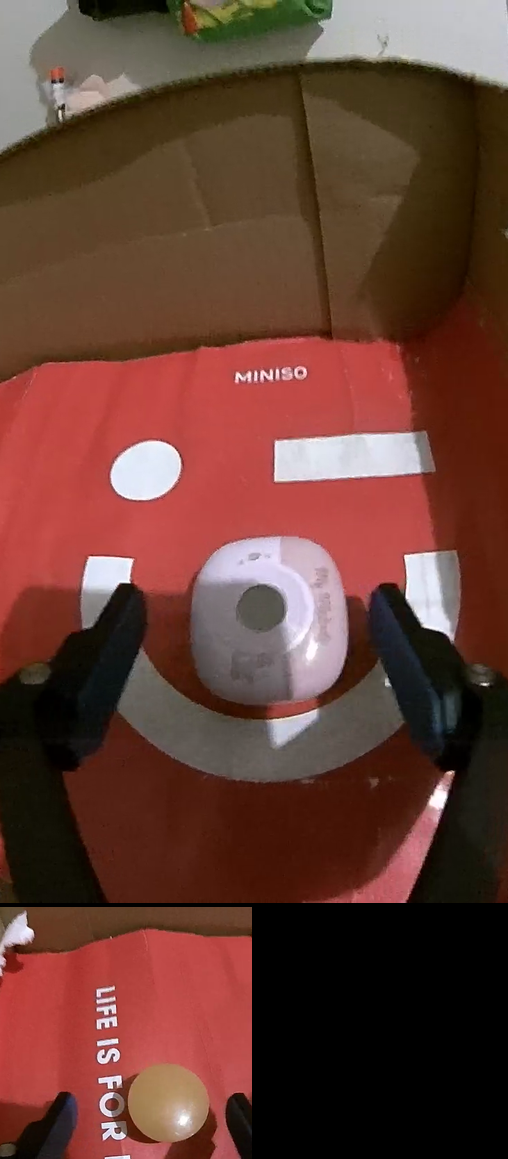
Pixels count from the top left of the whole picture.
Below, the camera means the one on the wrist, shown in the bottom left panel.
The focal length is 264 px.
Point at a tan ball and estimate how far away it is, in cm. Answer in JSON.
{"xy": [168, 1102], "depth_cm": 11.6}
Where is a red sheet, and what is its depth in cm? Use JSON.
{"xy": [195, 970], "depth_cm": 18.3}
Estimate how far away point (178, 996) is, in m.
0.168
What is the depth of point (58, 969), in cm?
19.1
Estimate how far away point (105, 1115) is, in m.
0.127
